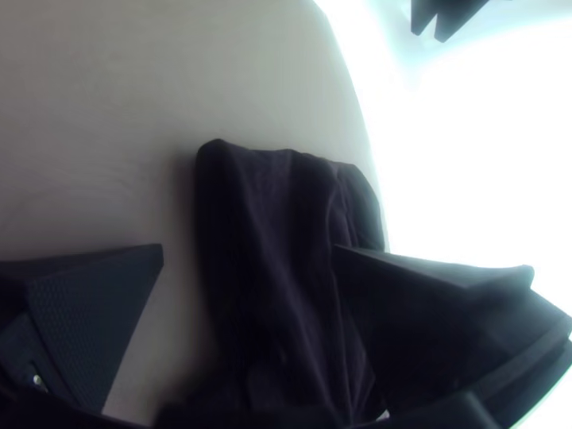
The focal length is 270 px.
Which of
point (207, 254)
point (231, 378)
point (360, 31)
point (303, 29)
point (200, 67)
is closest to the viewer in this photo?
point (231, 378)

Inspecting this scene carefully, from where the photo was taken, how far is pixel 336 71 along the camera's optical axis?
0.479 metres

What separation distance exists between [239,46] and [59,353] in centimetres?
25.5

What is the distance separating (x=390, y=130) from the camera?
25.19 inches

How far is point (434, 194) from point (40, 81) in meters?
0.672

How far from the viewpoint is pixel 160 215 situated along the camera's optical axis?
125 millimetres

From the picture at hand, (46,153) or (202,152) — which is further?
(202,152)

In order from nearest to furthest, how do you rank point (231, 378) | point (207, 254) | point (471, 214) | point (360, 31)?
point (231, 378), point (207, 254), point (471, 214), point (360, 31)

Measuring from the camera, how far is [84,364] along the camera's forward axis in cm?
5.0

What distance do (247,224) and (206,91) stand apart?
0.104 meters

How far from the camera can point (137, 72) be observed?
12.1 centimetres

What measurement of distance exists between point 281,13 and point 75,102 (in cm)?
35.8

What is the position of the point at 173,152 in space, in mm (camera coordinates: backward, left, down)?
(-137, 61, -33)

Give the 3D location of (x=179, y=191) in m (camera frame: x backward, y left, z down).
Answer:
(-0.135, 0.055, -0.012)

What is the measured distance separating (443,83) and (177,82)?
69.1cm

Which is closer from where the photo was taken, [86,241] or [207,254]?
[86,241]

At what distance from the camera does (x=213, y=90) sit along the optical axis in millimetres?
173

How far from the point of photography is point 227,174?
12.9cm

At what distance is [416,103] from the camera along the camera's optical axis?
605 millimetres

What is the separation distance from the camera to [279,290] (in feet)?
0.401

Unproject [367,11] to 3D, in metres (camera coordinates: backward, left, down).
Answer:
(-0.689, -0.298, -0.650)

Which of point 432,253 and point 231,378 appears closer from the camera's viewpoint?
point 231,378

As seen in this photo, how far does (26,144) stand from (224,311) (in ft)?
0.382
